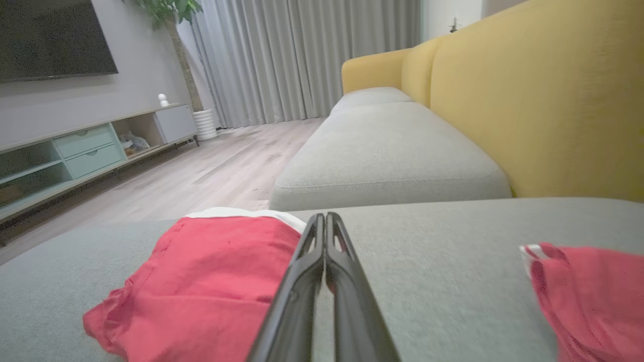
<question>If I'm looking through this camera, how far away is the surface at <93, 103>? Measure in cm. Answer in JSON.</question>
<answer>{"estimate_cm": 207.3}</answer>
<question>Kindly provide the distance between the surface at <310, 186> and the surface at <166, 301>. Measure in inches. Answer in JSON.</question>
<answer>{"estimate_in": 16.9}</answer>
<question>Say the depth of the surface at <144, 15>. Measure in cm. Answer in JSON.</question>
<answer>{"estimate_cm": 254.9}</answer>
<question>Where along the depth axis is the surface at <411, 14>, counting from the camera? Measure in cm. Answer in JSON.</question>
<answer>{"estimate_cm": 284.1}</answer>
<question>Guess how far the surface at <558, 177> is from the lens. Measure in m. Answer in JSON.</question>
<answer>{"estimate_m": 0.438}</answer>
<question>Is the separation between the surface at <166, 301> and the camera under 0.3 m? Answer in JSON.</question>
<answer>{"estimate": true}</answer>
